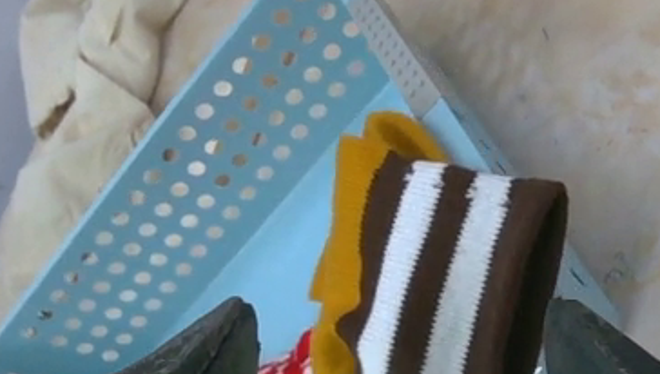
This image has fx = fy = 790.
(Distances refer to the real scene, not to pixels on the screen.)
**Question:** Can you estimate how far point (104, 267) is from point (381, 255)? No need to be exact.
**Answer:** 25 centimetres.

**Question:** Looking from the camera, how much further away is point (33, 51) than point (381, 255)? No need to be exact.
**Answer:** 52 centimetres.

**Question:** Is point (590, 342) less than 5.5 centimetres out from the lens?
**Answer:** No.

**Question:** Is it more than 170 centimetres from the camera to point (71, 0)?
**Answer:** No.

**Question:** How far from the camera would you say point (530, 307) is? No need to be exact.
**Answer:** 19 centimetres.

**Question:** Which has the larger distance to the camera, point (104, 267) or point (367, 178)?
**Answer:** Point (104, 267).

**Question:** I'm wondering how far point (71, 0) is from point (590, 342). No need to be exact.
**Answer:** 74 centimetres.

